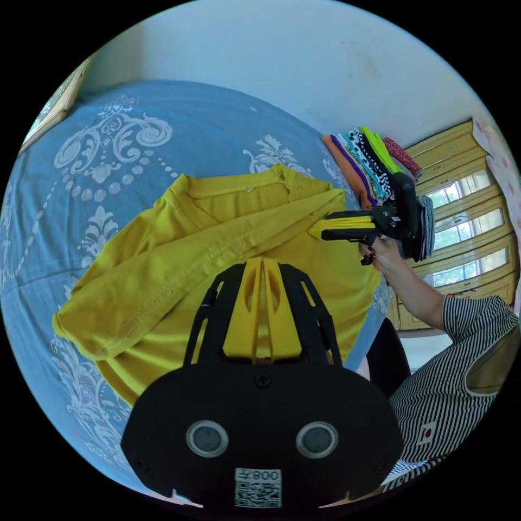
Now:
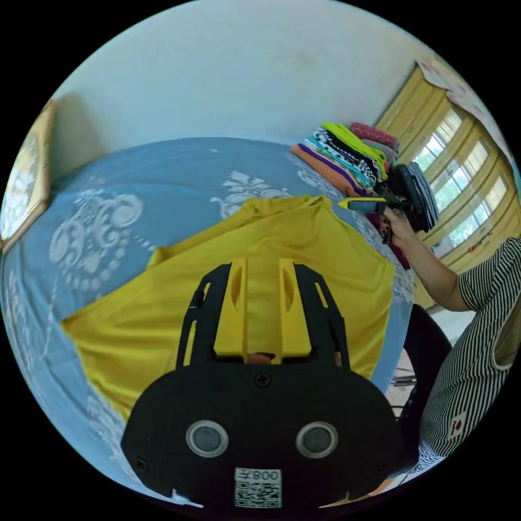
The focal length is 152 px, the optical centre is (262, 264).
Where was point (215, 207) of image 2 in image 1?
[246, 159]
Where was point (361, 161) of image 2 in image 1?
[384, 174]
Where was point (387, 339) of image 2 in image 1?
[360, 336]
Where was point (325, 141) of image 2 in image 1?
[357, 143]
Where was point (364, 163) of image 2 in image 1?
[386, 177]
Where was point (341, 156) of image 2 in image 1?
[367, 162]
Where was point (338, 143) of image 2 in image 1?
[369, 149]
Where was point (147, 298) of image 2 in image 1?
[158, 222]
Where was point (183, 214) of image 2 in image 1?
[213, 154]
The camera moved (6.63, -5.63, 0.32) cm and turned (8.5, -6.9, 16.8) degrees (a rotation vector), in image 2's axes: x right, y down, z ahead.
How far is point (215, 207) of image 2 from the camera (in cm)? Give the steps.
Match in image 1: (246, 159)
Lens distortion: too large to triangulate
Depth by eye ≈ 45.0 cm
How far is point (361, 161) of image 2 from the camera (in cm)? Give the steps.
Match in image 1: (384, 174)
Lens distortion: too large to triangulate
Depth by eye ≈ 71.5 cm
